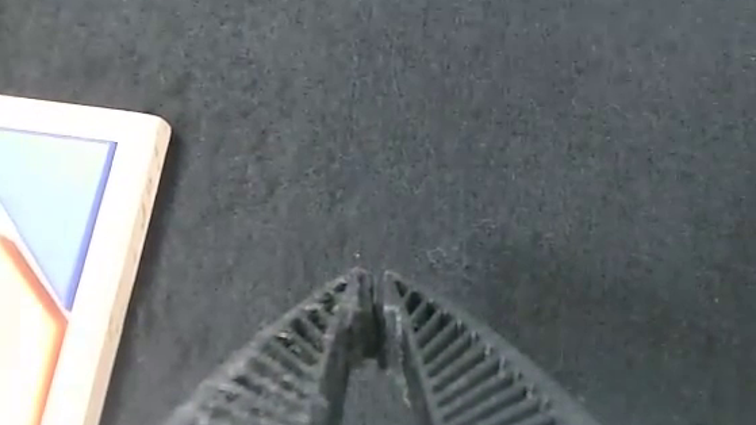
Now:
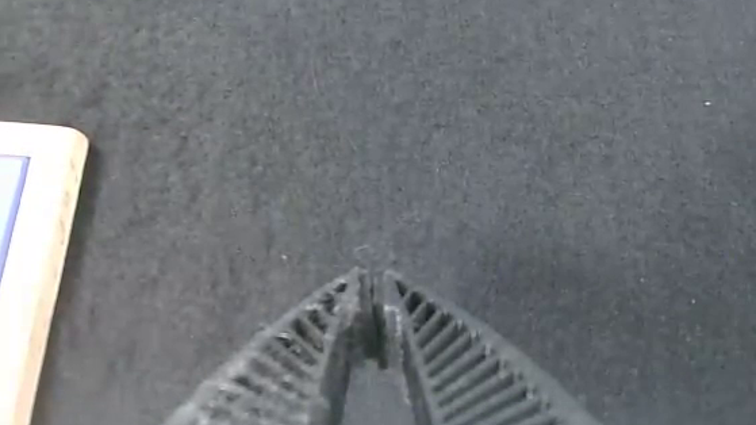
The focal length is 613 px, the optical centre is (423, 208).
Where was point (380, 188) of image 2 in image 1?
[455, 192]
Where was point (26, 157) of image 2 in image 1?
[113, 142]
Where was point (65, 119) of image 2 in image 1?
[150, 107]
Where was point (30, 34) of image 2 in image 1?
[117, 21]
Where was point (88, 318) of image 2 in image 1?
[164, 303]
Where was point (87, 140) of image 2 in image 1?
[170, 128]
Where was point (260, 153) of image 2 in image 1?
[337, 150]
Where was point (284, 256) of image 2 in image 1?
[357, 254]
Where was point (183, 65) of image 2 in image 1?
[265, 60]
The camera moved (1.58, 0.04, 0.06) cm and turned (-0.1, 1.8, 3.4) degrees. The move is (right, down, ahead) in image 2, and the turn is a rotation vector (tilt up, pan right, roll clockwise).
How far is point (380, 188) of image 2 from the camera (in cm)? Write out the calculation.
Same point in image 1: (455, 192)
Lens distortion: small
Without the rotation = (455, 192) rotated by (0.1, -1.8, -3.4) degrees = (435, 190)
Disparity in x = 435 − 380 = 55 px
Pixels from centre = 435 − 423 = 12 px
Depth = (focal length × move right − pixels from centre × move ahead) / disparity = (613 × 1.58 − 12 × 0.06) / 55 = (968.54 − 0.72) / 55 = 967.82 / 55 = 17.6 cm
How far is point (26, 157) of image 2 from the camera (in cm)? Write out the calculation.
Same point in image 1: (113, 142)
Lens distortion: small
Without the rotation = (113, 142) rotated by (0.1, -1.8, -3.4) degrees = (85, 159)
Disparity in x = 85 − 26 = 59 px
Pixels from centre = 85 − 423 = -338 px
Depth = (focal length × move right − pixels from centre × move ahead) / disparity = (613 × 1.58 − (-338) × 0.06) / 59 = (968.54 − (-20.28)) / 59 = 988.82 / 59 = 16.8 cm
